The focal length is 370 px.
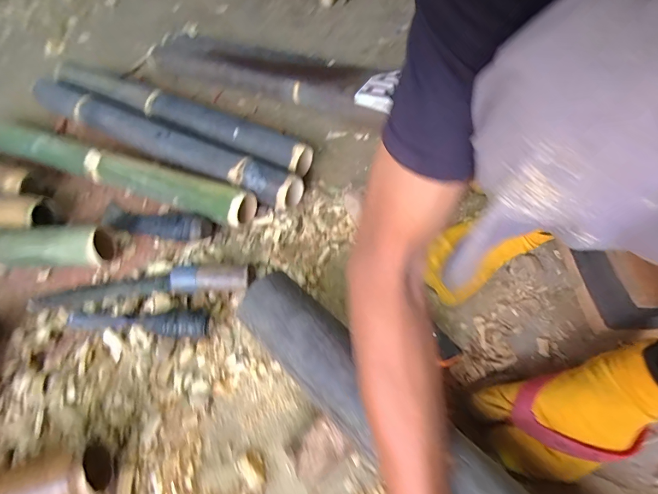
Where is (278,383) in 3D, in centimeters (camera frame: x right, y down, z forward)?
(-6.1, 16.2, 44.0)

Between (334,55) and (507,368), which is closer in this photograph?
(507,368)

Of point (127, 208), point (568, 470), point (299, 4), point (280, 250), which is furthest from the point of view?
point (299, 4)

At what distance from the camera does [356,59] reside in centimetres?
79.1

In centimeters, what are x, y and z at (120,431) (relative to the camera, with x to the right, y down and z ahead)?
(-23.9, 21.0, 41.4)

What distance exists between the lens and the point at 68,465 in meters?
0.334

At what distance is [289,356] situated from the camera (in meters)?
0.363

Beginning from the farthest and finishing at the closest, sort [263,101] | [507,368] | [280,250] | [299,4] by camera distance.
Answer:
1. [299,4]
2. [263,101]
3. [280,250]
4. [507,368]

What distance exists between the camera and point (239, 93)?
2.421 feet

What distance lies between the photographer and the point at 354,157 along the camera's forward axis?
0.639 m

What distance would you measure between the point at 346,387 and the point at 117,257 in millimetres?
401

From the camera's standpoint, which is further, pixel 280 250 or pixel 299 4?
pixel 299 4

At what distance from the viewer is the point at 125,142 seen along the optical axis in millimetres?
623

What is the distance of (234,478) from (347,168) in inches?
18.28

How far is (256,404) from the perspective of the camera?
429 millimetres

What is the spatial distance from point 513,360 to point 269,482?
304 millimetres

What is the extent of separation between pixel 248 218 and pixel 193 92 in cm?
40.0

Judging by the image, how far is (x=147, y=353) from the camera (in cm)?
45.6

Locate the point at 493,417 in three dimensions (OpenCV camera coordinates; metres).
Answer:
(0.167, 0.174, 0.393)

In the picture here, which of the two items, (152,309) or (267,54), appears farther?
(267,54)

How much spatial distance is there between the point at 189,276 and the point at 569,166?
0.442 m

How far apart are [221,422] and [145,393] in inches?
3.94

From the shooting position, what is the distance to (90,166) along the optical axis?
0.580m
